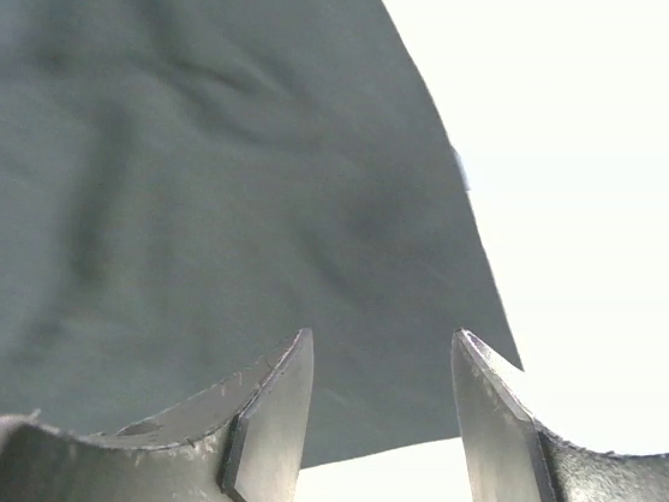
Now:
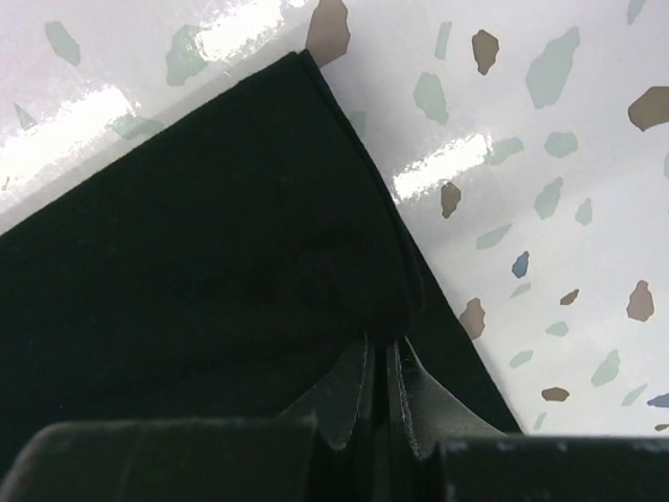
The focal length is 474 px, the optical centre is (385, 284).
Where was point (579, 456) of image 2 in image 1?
on the gripper
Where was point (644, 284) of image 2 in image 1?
out of view
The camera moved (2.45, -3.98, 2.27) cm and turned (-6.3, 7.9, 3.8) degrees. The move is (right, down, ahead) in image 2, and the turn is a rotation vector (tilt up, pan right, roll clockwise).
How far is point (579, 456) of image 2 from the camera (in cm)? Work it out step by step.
Match in image 1: it moves with the camera, so can't triangulate
Depth: about 3.2 cm
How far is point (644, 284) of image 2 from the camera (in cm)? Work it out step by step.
Match in image 1: out of view, so can't triangulate
Depth: about 19.6 cm
